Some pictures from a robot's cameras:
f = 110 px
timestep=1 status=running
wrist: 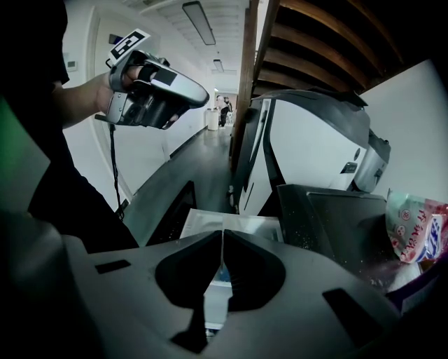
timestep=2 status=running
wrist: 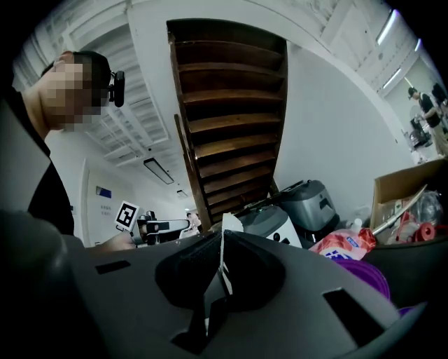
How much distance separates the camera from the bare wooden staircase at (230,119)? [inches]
41.5 inches

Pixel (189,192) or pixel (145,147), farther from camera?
Pixel (189,192)

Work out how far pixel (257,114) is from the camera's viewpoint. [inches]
44.8 inches

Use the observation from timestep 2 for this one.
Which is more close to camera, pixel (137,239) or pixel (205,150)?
Pixel (137,239)

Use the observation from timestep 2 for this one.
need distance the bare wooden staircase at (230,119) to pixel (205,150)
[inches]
17.5 inches

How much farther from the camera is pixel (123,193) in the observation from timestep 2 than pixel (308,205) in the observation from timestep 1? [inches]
51.6 inches

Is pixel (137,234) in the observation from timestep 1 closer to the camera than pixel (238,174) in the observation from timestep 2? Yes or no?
Yes

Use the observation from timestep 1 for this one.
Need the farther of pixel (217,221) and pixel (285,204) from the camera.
Pixel (217,221)

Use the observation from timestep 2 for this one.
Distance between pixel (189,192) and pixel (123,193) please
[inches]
120.6 inches

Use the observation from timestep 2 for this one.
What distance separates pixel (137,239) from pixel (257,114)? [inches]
57.8 inches

